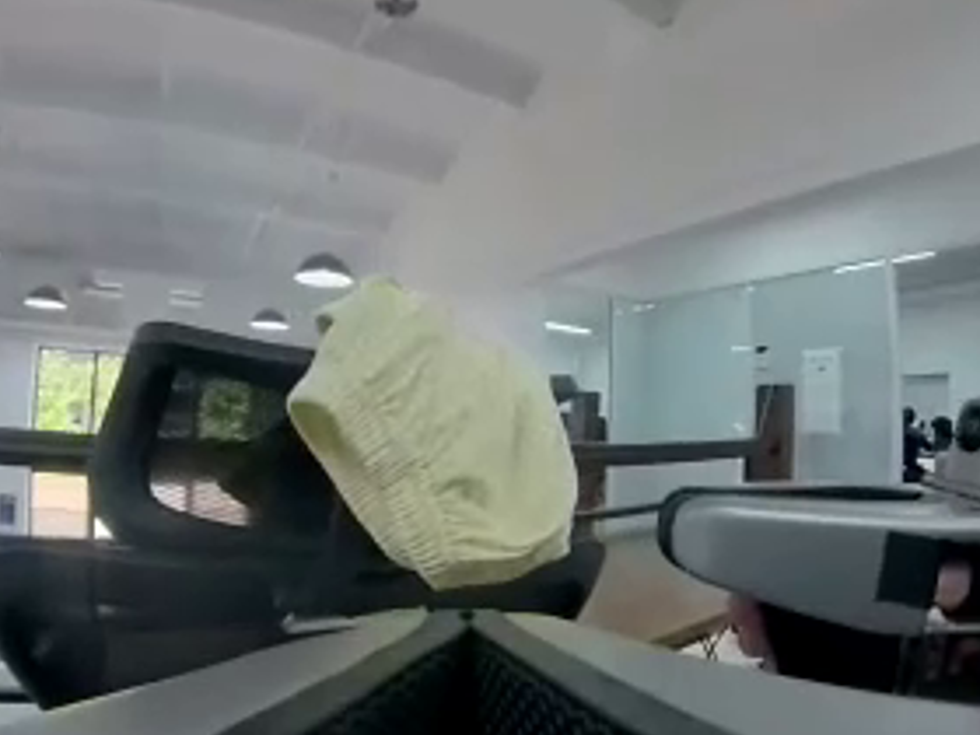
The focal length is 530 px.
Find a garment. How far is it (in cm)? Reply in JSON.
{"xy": [432, 432], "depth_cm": 21.4}
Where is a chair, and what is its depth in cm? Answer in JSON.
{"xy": [169, 470], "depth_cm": 31.4}
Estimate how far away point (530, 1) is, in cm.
312.2
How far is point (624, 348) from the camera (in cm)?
567.9
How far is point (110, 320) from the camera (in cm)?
662.7
